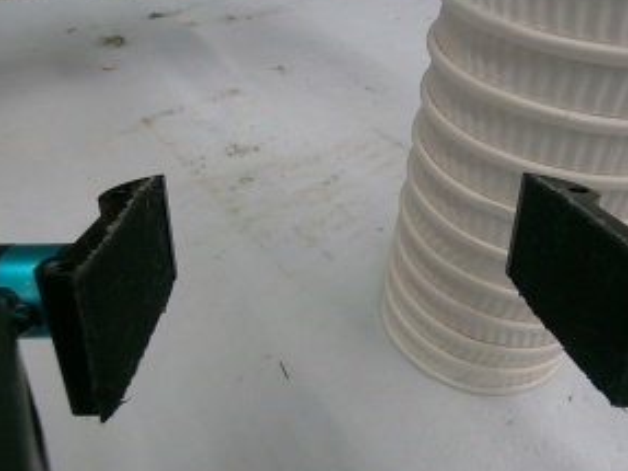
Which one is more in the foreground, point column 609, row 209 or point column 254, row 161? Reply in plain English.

When point column 609, row 209 and point column 254, row 161 are compared by distance to the camera, the closer is point column 609, row 209.

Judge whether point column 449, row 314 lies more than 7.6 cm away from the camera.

Yes

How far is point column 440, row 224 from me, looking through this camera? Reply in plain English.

The z-distance from the camera to point column 440, row 224 is 14.7 cm.

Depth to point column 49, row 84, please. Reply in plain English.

Judging by eye, point column 49, row 84 is 35.4 cm from the camera.

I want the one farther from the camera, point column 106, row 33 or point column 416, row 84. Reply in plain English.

Between point column 106, row 33 and point column 416, row 84, the object deeper in the scene is point column 106, row 33.

